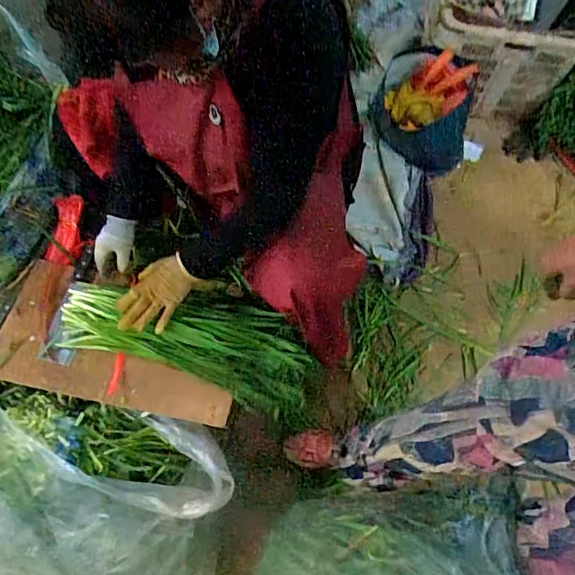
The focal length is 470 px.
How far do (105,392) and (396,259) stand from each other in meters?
0.903

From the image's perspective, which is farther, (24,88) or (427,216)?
(427,216)

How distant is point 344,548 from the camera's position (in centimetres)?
69.5

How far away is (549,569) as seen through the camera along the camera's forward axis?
2.015 feet

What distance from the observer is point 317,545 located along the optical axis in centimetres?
73.5

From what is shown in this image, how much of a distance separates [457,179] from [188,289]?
3.354 feet

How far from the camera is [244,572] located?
1.014 m

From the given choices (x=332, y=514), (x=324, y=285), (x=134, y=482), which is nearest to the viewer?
(x=332, y=514)

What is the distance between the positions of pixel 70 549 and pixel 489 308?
1265mm

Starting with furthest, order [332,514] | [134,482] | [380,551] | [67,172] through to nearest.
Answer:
1. [67,172]
2. [134,482]
3. [332,514]
4. [380,551]

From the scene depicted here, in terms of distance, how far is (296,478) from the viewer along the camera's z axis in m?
1.087

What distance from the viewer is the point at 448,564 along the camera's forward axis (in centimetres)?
60.2

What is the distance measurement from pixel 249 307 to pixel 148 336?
20.7 cm

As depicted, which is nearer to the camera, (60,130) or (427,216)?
(60,130)

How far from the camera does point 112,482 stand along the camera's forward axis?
880 millimetres

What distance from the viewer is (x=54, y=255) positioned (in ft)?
3.415

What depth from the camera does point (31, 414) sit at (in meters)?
0.949

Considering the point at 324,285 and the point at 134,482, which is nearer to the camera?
the point at 134,482

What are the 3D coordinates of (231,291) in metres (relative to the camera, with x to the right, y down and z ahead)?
(-0.117, 0.009, 0.988)

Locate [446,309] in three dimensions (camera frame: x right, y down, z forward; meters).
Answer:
(0.485, 0.067, 1.442)

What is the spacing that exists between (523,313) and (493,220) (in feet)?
1.107

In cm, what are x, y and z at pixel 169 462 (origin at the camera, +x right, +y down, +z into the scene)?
(-24.3, 36.0, 97.0)

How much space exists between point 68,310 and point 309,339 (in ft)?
2.029
